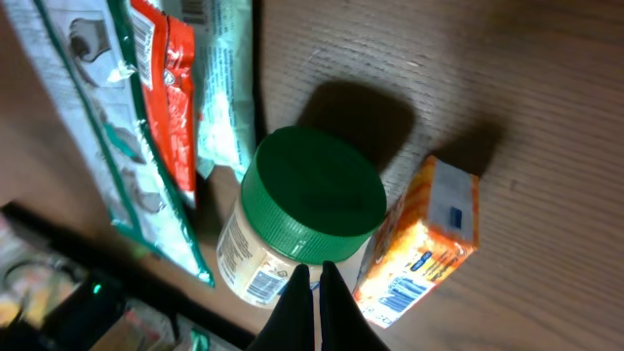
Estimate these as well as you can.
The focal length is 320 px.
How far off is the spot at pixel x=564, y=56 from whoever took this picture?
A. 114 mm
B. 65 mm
A.
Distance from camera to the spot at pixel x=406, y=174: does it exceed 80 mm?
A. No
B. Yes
B.
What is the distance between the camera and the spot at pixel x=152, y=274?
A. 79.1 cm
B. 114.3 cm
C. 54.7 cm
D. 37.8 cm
D.
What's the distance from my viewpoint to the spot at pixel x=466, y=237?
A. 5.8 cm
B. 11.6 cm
B.
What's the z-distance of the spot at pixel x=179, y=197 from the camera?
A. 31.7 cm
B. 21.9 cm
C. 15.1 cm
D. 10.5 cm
B.
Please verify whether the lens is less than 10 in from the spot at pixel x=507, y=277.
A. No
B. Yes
B.
